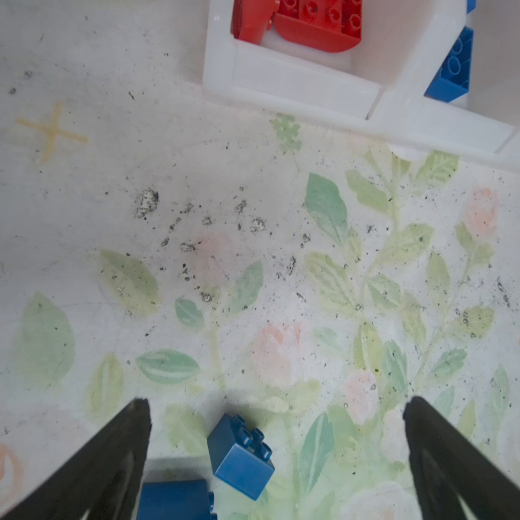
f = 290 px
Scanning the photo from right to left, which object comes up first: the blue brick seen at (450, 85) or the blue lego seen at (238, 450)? the blue brick
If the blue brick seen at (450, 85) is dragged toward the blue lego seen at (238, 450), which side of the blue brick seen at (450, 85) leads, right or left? left
